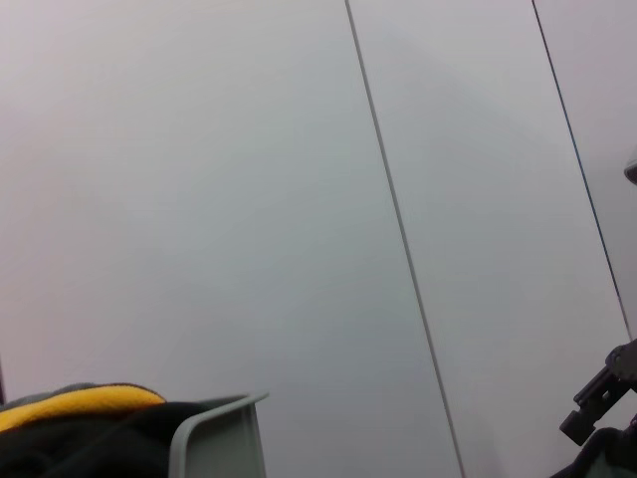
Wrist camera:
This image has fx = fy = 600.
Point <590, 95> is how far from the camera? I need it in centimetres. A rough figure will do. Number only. 92
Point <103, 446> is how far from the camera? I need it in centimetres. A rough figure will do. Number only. 27
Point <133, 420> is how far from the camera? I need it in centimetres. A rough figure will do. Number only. 28
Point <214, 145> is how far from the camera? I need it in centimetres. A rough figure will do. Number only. 58
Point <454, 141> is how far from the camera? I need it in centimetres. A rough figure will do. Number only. 77
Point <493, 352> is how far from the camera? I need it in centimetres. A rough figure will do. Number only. 73
